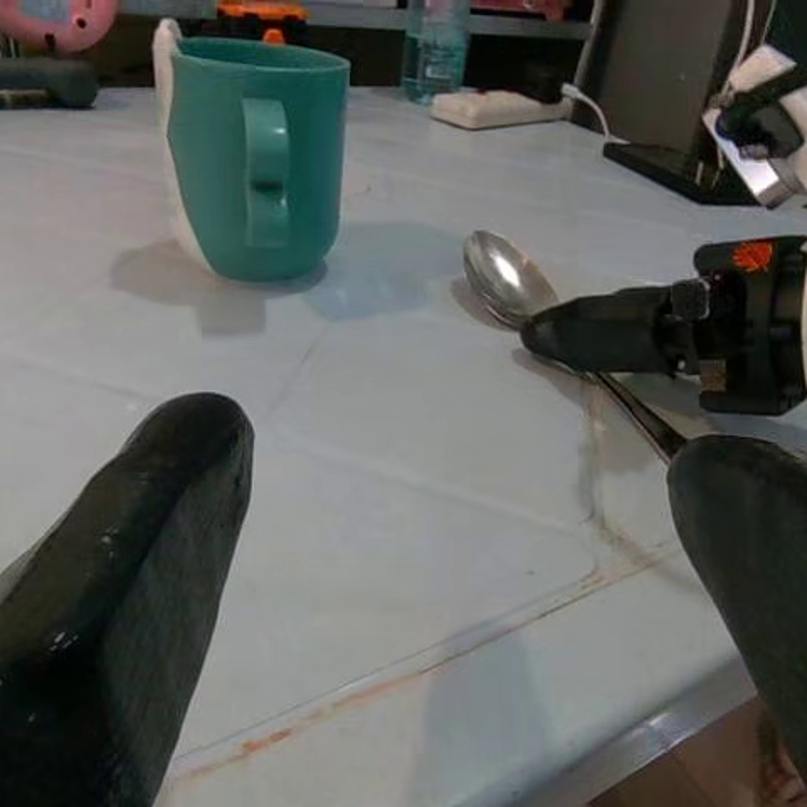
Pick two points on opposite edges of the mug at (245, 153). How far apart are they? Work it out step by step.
Physical span ≈ 7.5 cm
Opposite edges: (165, 148), (341, 160)
Span in the image = √((341 - 165)² + (160 - 148)²) = 176 px
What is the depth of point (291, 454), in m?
0.220
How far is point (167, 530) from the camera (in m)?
0.068
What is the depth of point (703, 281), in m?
0.227
